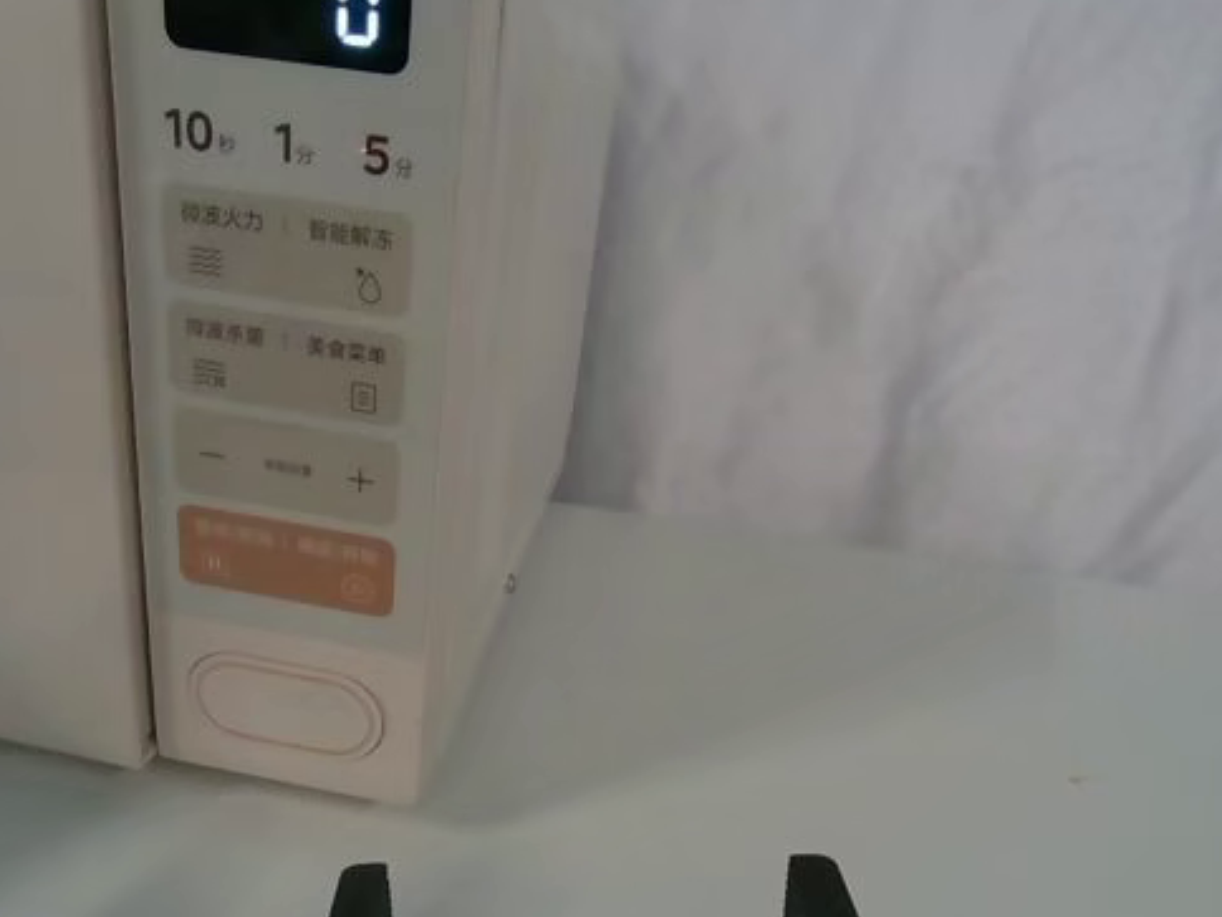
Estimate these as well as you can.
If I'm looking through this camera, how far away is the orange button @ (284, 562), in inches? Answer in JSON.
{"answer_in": 10.2}
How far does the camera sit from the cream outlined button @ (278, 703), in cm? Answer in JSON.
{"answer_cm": 27.9}
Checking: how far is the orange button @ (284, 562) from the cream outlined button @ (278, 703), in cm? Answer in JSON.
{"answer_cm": 4.6}
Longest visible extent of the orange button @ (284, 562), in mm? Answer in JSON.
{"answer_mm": 58}
